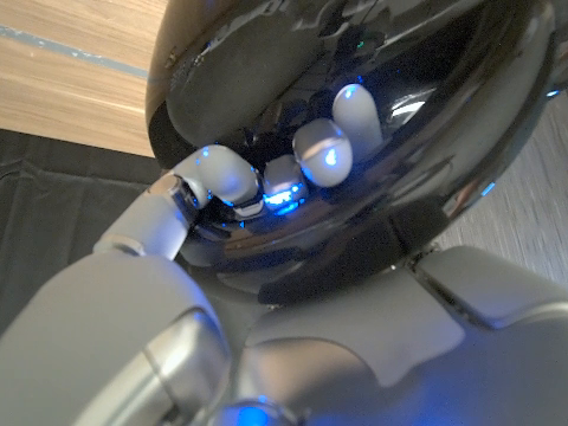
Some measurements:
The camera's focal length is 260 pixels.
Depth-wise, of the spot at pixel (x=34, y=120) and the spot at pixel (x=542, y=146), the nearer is the spot at pixel (x=34, y=120).
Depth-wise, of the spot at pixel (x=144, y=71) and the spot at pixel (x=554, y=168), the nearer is the spot at pixel (x=144, y=71).
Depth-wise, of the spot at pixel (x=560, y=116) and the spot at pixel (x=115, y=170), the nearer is the spot at pixel (x=115, y=170).
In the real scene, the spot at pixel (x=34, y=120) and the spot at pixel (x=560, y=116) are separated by 1869 millimeters, point to point.
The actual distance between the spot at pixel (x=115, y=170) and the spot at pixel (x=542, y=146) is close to 1662 millimeters.
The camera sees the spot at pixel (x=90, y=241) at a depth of 558 millimeters.
